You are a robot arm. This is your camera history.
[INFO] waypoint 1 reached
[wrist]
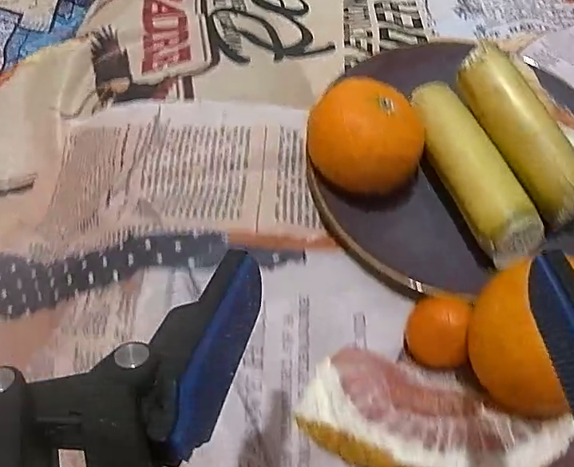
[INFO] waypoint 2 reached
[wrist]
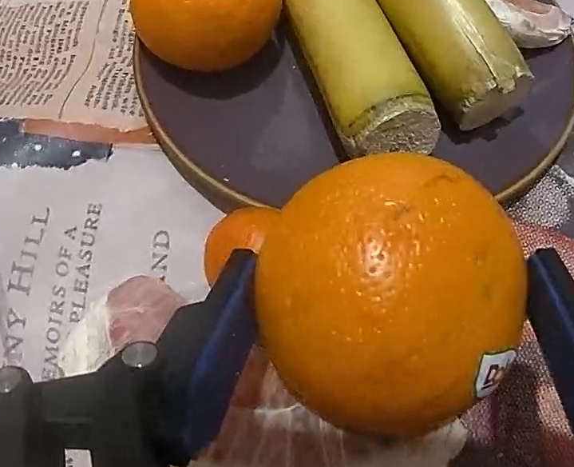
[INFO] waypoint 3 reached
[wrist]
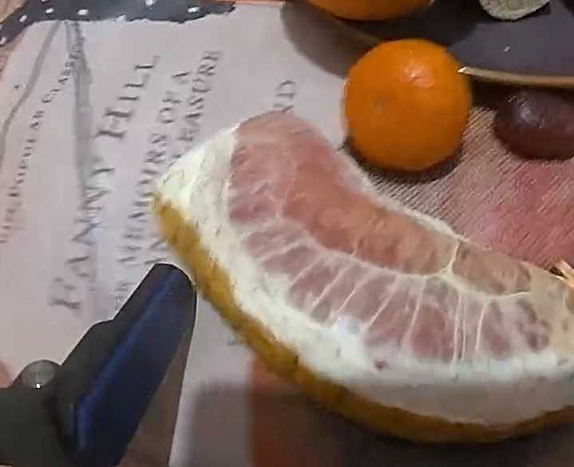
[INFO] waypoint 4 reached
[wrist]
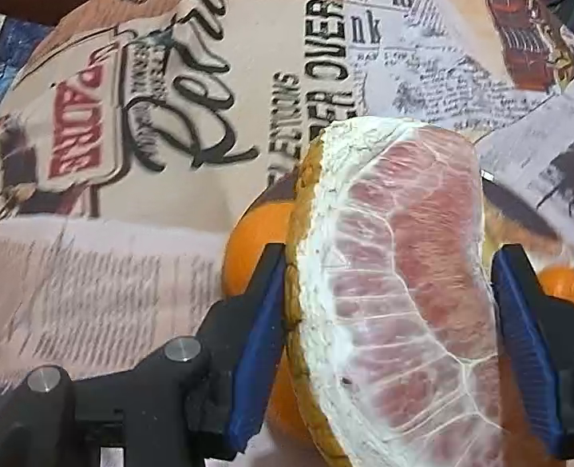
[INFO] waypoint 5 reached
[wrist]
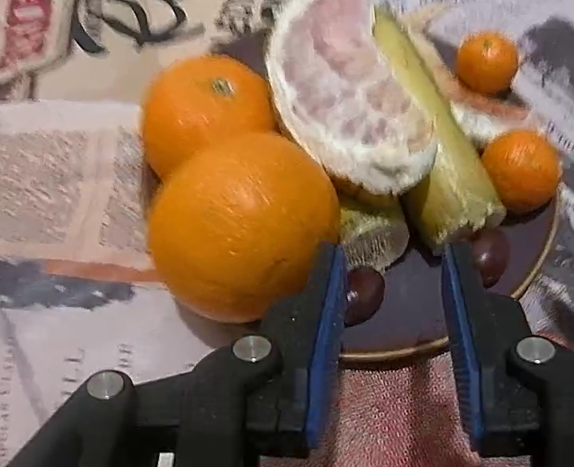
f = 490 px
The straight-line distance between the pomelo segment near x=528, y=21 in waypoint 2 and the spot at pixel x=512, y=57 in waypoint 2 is 0.04 m.
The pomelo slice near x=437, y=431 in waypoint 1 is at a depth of 0.18 m.
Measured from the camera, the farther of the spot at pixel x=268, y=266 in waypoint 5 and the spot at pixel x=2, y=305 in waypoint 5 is the spot at pixel x=2, y=305 in waypoint 5.
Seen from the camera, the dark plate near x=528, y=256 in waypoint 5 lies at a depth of 0.19 m.
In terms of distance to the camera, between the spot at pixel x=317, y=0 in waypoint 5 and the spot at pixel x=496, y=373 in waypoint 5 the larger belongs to the spot at pixel x=317, y=0 in waypoint 5.
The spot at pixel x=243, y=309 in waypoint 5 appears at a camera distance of 0.15 m.
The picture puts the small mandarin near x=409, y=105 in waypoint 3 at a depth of 0.11 m.
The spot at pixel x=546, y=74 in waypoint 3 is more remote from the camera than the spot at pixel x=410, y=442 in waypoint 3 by 0.03 m.
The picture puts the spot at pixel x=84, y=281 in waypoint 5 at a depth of 0.19 m.
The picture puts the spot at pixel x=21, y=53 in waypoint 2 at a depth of 0.20 m.
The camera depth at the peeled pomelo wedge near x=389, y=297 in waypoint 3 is 0.10 m.
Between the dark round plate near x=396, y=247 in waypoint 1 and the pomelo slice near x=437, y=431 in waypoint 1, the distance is 0.10 m.
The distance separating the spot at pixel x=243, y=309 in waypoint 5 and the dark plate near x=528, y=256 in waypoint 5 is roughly 0.12 m.
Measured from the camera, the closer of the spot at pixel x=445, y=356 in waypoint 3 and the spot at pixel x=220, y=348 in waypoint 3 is the spot at pixel x=445, y=356 in waypoint 3.
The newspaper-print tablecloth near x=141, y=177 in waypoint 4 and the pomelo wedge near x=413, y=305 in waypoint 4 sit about 0.24 m from each other.
